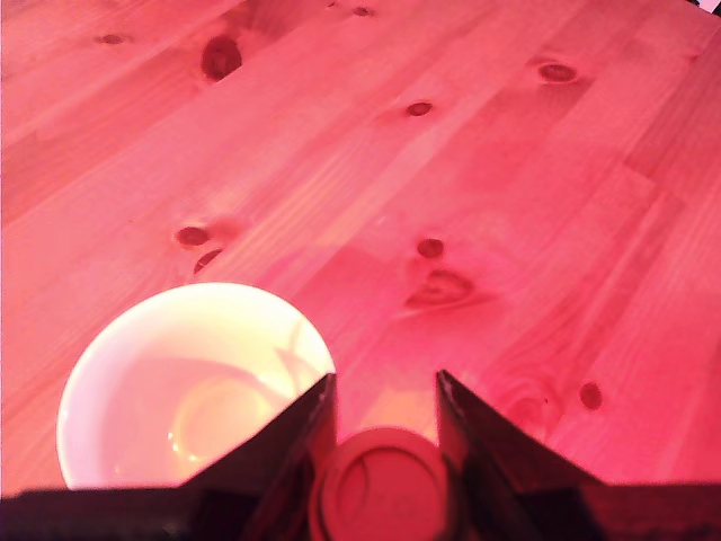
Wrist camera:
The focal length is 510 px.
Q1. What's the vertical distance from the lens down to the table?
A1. ~23.9 centimetres

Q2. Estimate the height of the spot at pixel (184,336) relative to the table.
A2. ~6.0 centimetres

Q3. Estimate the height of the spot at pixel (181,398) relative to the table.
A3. ~1.6 centimetres

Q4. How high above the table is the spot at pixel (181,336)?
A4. ~6.1 centimetres

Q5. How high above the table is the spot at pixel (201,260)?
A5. ~0.0 centimetres

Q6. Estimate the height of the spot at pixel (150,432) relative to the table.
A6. ~2.3 centimetres

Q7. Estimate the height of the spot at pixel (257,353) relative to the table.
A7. ~4.1 centimetres

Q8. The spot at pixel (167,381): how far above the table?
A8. ~3.5 centimetres

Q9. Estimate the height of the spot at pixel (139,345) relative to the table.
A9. ~6.9 centimetres

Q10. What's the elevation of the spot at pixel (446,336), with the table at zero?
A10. ~0.0 centimetres

